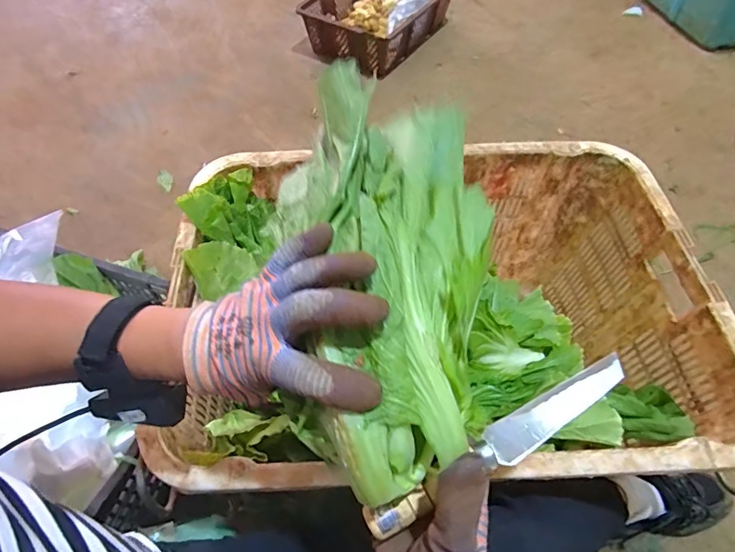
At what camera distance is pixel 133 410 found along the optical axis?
0.341 m

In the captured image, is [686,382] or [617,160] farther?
[617,160]

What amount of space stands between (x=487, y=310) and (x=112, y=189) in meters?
0.986

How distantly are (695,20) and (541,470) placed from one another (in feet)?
5.448

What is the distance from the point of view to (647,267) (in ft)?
2.179

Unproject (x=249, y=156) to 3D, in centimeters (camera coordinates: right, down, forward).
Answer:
(-18.4, -18.4, 68.3)

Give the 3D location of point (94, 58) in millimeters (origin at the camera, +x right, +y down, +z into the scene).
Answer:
(-869, -689, 1379)

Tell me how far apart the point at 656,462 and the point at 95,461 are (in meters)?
0.681

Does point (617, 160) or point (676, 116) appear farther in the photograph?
point (676, 116)

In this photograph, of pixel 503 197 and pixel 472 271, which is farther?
pixel 503 197

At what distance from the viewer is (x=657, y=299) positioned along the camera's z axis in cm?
64.6

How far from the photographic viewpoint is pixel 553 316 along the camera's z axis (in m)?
0.766

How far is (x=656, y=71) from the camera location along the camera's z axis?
147.6 centimetres

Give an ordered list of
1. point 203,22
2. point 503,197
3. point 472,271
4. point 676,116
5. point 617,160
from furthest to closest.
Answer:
point 203,22, point 676,116, point 503,197, point 617,160, point 472,271

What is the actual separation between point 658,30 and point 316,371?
192.1 centimetres

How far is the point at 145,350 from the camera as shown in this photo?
30.4 cm

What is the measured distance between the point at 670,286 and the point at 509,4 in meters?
1.207

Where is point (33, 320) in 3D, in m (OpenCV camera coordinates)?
(-0.243, 0.032, 0.313)

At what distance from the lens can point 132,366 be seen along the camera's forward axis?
0.996ft

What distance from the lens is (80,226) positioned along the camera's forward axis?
1.059 metres

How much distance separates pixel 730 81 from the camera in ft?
4.617

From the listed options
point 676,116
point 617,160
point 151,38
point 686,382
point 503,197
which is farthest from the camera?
point 151,38

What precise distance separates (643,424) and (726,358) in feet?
0.437
